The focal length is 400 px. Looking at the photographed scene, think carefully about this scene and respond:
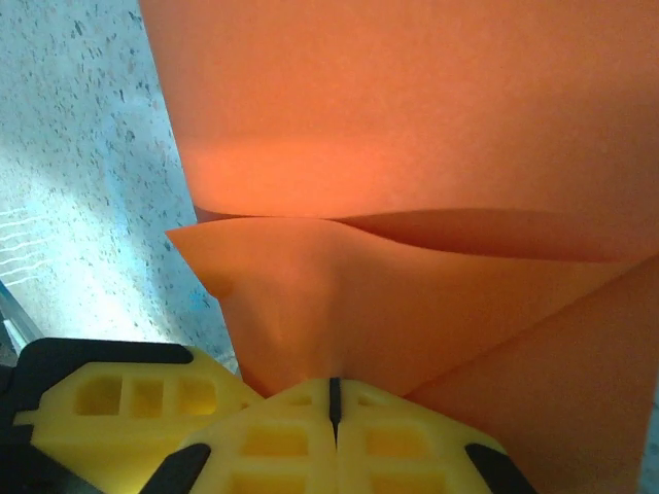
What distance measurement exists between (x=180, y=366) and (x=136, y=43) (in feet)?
0.29

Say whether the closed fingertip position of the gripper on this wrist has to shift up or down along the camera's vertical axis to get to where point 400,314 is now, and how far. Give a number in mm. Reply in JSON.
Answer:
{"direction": "up", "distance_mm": 23}

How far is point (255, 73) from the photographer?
0.08 metres

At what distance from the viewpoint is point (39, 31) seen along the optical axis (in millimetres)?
151

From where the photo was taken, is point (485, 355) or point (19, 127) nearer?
point (485, 355)

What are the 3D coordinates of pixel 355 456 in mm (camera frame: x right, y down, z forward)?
(4, 30, 59)

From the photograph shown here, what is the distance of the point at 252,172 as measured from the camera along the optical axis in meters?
0.09

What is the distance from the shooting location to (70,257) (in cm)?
22.9

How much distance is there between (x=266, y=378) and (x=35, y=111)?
0.565 feet

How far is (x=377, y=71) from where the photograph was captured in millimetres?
62

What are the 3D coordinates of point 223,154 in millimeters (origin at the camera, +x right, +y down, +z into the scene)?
(-25, -22, 93)

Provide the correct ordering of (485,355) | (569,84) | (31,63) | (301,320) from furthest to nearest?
(31,63) → (301,320) → (485,355) → (569,84)

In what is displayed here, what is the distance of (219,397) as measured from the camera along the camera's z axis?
0.340 ft

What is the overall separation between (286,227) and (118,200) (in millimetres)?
95

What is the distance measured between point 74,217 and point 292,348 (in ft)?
0.52

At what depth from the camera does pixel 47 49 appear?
0.495ft

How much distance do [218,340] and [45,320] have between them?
324 mm

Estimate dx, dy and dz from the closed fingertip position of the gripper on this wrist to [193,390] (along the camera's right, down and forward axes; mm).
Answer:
(-38, 3, 14)

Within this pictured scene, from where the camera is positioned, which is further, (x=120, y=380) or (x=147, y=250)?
(x=147, y=250)

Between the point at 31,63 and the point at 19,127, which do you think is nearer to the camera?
the point at 31,63

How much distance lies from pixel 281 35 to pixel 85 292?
218 millimetres

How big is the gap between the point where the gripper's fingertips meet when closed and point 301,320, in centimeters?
2.0

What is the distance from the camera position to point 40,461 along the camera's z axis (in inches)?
3.39

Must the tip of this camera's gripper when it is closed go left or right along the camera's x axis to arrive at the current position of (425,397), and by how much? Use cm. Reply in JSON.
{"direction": "right", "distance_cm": 1.7}

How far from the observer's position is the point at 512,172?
0.05 meters

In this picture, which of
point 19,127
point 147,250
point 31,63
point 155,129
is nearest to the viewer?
point 155,129

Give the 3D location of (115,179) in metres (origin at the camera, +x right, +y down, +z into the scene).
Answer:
(-0.079, -0.026, 0.146)
